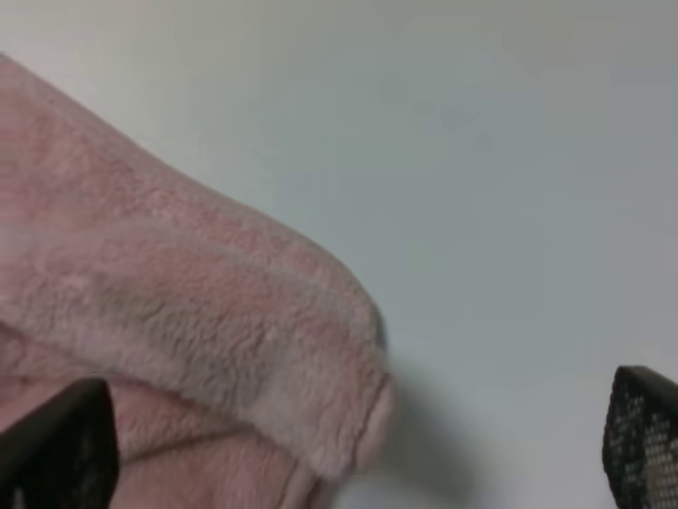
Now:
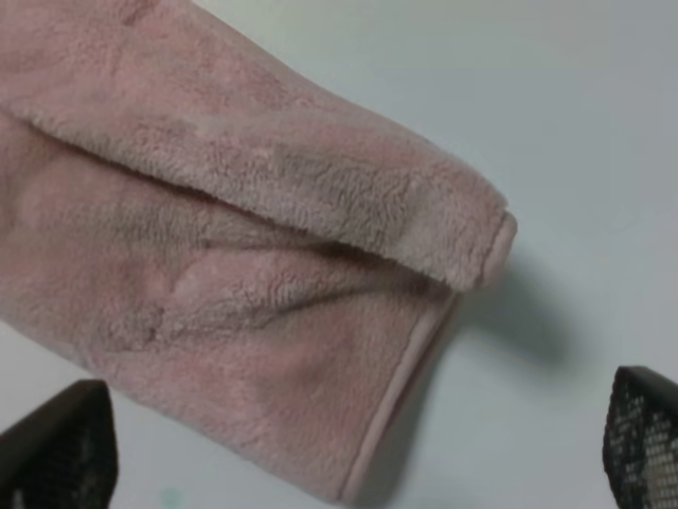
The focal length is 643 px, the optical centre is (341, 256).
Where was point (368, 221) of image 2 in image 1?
[212, 378]
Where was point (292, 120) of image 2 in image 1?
[122, 239]
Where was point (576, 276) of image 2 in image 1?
[482, 399]
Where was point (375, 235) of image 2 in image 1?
[223, 396]
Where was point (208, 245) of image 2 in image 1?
[25, 381]
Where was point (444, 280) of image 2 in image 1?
[307, 464]
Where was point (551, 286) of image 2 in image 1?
[454, 412]
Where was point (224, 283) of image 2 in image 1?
hidden
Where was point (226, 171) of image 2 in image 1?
[30, 303]
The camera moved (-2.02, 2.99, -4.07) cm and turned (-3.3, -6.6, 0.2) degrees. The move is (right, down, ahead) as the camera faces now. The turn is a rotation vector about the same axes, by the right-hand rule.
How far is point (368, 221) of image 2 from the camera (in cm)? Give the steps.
Match in image 1: (212, 378)
Lens distortion: small
With the camera's turn undone = (212, 378) rotated by (3.3, 6.6, -0.2) degrees = (289, 339)
Parallax in y = 339 - 221 = 118 px
Pixels from centre = 339 - 256 = 83 px
Depth = (focal length · move down - pixels from centre · move ahead) / parallax = (643 · 2.99 - 83 · (-4.07)) / 118 = (1922.57 - (-337.81)) / 118 = 2260.38 / 118 = 19.2 cm
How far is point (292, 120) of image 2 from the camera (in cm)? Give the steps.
Match in image 1: (122, 239)
Lens distortion: small
With the camera's turn undone = (122, 239) rotated by (3.3, 6.6, -0.2) degrees = (201, 204)
Parallax in x = 201 - 292 = -91 px
Pixels from centre = 201 - 341 = -140 px
Depth = (focal length · move right - pixels from centre · move ahead) / parallax = (643 · (-2.02) - (-140) · (-4.07)) / (-91) = (-1298.86 - 569.8) / (-91) = -1868.66 / (-91) = 20.5 cm
